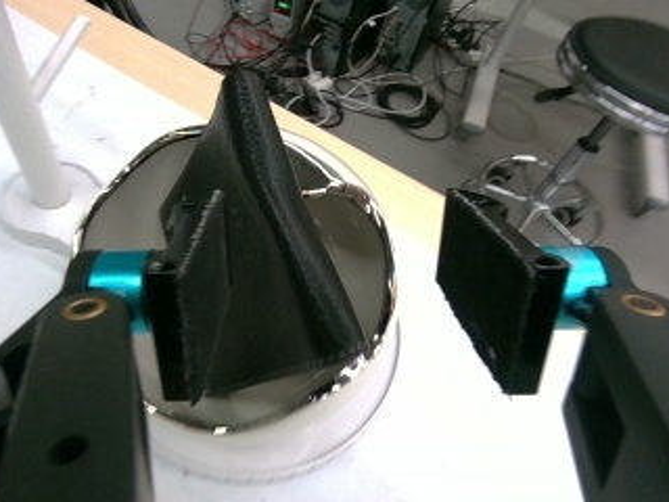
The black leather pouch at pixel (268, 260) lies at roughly 138 millimeters from the camera.
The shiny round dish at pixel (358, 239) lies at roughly 180 millimeters from the camera.
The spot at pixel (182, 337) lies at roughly 77 millimeters from the camera.
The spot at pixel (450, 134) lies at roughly 1454 millimeters from the camera.
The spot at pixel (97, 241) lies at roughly 182 millimeters from the camera.
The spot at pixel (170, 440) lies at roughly 204 millimeters from the camera.
